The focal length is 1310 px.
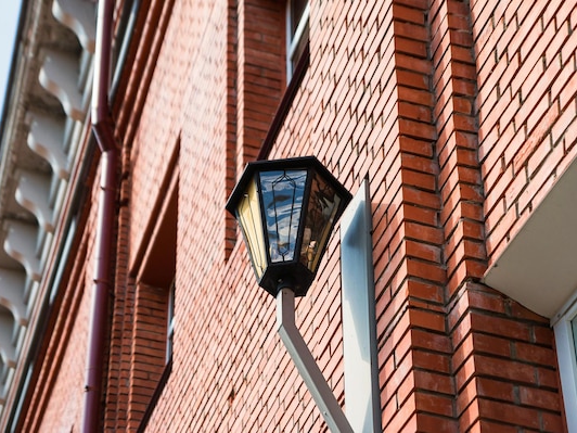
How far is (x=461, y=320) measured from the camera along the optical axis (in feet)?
13.6

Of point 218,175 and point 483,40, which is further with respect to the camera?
point 218,175

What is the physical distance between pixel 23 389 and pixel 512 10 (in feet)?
44.2

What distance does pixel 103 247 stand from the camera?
428 inches

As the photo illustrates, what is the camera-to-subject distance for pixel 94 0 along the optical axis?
13.9 meters

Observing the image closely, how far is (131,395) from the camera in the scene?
965 centimetres

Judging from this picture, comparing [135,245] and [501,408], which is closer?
[501,408]

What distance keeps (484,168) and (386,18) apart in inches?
37.6

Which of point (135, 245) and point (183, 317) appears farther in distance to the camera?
point (135, 245)

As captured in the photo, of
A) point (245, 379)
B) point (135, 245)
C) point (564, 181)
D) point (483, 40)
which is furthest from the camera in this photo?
point (135, 245)

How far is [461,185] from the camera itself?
4384mm

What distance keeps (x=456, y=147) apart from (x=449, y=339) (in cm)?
68

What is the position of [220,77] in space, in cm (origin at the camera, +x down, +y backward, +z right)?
(-85, -797, -41)

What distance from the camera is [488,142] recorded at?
14.4 feet

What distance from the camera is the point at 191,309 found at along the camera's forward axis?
783cm

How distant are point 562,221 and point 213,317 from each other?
3432 mm

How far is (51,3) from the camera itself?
14172mm

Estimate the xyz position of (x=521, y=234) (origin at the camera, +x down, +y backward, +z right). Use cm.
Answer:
(6, -405, 72)

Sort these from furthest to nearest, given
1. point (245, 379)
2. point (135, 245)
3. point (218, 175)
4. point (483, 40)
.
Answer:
point (135, 245), point (218, 175), point (245, 379), point (483, 40)

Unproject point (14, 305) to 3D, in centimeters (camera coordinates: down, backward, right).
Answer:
(122, -1797, -377)

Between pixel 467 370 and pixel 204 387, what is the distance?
316 cm

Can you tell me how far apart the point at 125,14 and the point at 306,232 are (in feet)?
26.9

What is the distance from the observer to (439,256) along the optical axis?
4.42m
